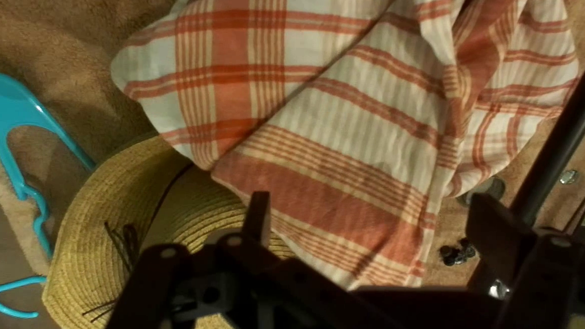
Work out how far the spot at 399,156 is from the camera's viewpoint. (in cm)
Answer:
About 22.6 cm from the camera.
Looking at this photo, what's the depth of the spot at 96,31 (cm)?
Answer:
I'd say 25.5 cm.
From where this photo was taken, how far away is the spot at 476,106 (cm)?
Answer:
That's 27.8 cm.
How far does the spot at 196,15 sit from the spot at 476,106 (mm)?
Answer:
roughly 211 mm
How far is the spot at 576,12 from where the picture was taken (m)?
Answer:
It's 0.272 m away.
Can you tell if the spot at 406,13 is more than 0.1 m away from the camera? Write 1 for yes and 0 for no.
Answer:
1
